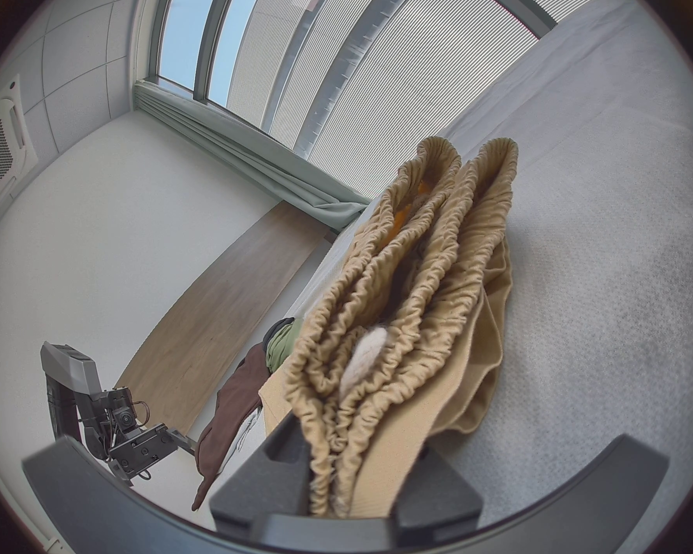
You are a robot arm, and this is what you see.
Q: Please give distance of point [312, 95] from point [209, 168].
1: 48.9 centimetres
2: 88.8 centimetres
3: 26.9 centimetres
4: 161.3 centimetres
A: 2
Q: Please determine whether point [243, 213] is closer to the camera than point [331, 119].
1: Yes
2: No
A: 2
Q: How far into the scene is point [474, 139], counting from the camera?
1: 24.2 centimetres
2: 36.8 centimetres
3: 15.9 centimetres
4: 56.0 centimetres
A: 1
